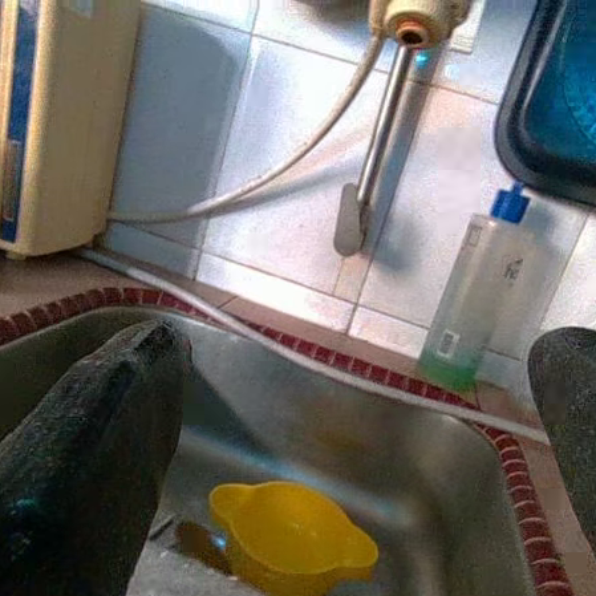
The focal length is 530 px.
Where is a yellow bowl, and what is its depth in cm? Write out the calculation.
Pixel: (283, 538)
Edges: (212, 492), (353, 580)
Span in pixels = √((353 − 212)² + (580 − 492)²) = 166 px
True span ≈ 13.8 cm
Depth = focal length × true span ÷ span in pixels = 530 × 13.8 ÷ 166 = 44.1 cm
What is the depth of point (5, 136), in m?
0.450
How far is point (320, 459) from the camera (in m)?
0.554
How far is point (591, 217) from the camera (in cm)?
53.9
